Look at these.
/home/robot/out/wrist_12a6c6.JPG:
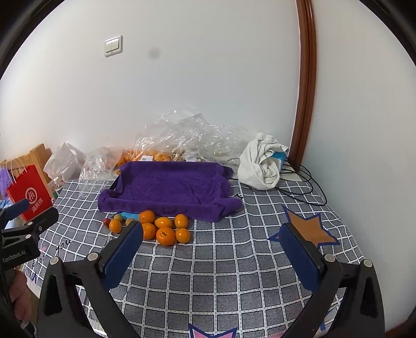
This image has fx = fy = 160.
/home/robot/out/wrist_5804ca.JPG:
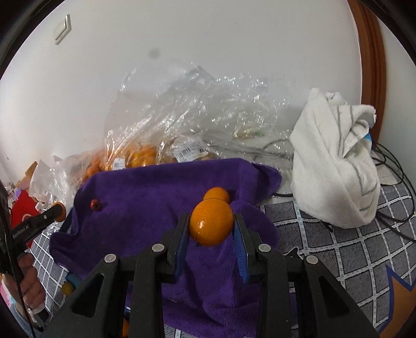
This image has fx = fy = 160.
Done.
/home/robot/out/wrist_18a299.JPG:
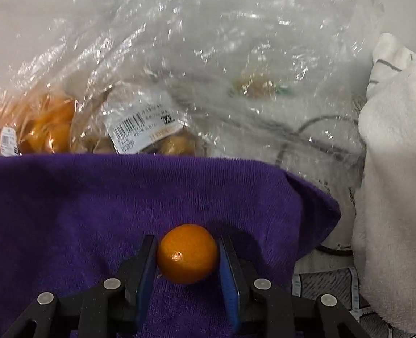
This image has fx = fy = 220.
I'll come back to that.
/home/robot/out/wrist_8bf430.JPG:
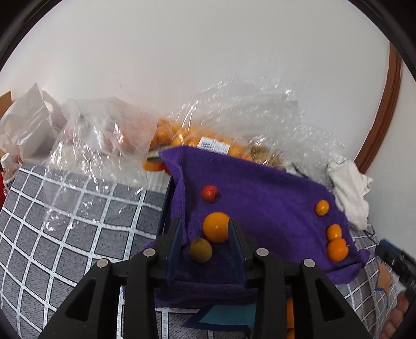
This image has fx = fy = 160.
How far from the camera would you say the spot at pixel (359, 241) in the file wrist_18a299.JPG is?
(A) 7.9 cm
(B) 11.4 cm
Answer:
B
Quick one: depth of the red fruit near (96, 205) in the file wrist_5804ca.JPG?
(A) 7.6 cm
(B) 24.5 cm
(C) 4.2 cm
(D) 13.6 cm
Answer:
B
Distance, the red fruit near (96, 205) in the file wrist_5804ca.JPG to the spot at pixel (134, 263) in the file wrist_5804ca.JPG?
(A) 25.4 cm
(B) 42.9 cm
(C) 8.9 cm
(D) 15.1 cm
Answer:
A
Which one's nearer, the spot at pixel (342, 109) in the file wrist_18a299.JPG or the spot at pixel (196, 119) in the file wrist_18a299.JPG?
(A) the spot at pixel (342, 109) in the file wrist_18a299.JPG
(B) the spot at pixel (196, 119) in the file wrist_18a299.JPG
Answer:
B
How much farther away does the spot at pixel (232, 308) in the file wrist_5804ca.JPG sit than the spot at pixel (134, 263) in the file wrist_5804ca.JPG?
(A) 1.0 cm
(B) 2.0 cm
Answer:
B
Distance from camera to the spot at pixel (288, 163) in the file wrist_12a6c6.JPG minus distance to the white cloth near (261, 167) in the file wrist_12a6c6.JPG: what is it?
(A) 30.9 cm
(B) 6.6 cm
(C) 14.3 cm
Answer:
C
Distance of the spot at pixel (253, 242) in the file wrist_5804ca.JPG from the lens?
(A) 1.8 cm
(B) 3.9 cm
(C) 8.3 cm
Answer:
C
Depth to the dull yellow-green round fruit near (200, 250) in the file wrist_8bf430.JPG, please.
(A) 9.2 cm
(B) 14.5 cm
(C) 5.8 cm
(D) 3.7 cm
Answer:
B
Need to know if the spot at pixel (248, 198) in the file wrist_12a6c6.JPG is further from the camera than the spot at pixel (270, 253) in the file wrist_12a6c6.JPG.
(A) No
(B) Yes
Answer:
B
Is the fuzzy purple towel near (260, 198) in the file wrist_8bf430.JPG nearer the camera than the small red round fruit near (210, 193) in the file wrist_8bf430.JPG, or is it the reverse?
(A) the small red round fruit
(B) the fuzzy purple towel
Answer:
A
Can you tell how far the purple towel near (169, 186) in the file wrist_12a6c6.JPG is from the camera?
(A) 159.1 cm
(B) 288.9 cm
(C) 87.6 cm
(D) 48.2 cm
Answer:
D
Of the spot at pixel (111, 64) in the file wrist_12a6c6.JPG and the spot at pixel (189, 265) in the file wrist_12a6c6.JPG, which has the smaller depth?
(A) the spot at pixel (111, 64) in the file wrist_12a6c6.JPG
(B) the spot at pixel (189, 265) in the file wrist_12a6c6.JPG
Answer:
B
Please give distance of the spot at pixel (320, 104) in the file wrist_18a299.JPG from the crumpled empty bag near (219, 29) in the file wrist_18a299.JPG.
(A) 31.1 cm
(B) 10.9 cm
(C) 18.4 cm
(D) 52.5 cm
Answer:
B
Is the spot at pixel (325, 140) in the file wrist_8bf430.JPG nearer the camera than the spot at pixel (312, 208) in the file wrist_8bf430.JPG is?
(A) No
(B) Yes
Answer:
A
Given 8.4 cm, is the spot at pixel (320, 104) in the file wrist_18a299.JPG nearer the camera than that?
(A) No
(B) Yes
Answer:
A
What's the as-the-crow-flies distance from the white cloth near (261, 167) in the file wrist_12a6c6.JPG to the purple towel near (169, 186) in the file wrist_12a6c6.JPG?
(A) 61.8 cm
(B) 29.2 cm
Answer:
B
